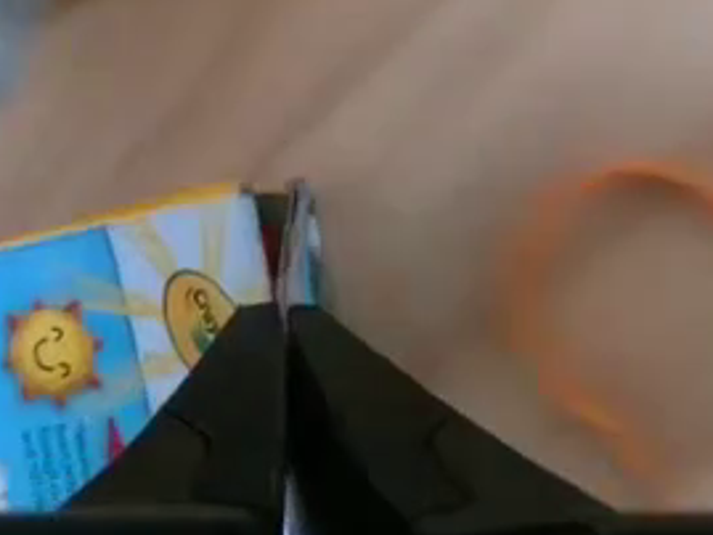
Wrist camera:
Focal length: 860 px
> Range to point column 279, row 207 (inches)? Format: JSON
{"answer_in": 4.9}
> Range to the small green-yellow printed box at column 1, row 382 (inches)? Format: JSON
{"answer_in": 4.6}
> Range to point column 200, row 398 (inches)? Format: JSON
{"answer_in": 3.1}
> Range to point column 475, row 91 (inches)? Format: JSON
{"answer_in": 5.0}
